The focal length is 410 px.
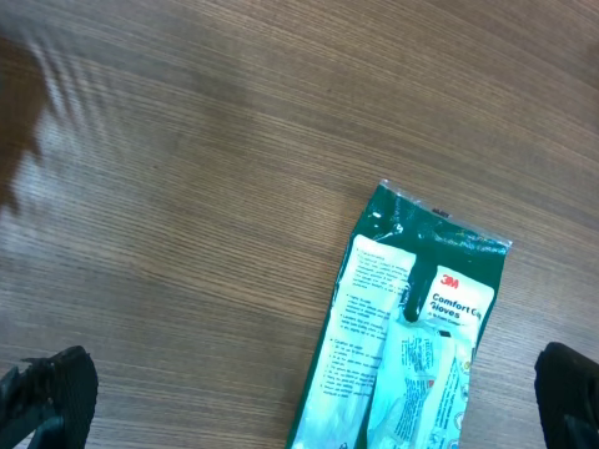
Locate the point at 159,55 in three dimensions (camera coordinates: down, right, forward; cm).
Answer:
(-11.8, -9.8, 29.0)

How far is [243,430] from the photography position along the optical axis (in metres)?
0.285

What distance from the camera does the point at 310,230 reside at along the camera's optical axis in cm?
30.4

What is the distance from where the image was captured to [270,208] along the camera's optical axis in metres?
0.299

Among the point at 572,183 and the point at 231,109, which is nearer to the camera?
the point at 231,109

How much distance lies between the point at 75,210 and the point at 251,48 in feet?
0.548

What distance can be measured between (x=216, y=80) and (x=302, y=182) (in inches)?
3.78

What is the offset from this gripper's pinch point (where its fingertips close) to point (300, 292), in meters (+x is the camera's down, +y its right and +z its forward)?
(0.016, -0.004, 0.204)

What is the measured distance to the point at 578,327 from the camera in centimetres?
35.1

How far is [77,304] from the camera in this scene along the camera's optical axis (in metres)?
0.269

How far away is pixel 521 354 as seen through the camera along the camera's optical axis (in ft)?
1.103

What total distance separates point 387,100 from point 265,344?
0.212 meters

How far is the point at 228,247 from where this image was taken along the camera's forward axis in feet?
0.955

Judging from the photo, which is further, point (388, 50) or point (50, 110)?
point (388, 50)

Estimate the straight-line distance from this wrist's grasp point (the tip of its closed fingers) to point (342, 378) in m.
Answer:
0.205

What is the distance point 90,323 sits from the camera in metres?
0.270

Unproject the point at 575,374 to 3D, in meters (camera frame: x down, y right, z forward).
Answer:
(0.029, 0.054, 0.074)

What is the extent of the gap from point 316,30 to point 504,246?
236 mm

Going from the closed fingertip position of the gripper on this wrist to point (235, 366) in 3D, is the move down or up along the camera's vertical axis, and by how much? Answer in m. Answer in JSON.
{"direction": "down", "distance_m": 0.065}

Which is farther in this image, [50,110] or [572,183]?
[572,183]

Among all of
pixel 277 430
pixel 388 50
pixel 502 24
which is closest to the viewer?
pixel 277 430

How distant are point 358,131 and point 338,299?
0.432ft

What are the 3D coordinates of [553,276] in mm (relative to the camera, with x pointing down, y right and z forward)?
(47, 229, 348)

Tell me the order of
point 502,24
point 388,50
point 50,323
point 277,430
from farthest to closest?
point 502,24 → point 388,50 → point 277,430 → point 50,323

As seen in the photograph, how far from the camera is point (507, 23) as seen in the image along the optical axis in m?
0.355

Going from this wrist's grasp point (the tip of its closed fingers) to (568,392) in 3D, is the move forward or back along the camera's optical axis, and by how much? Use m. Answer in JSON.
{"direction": "back", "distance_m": 0.020}

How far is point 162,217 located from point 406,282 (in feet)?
0.598
